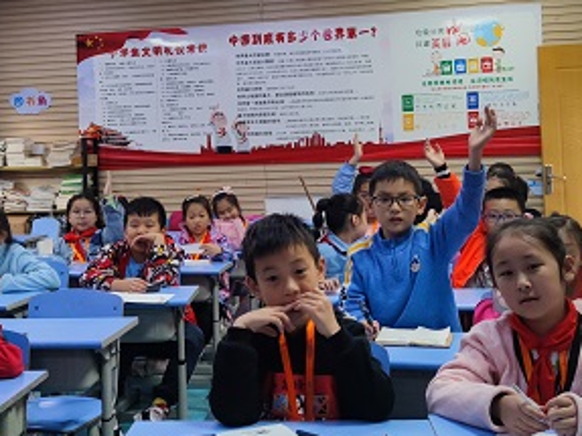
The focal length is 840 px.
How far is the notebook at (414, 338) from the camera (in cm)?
244.4
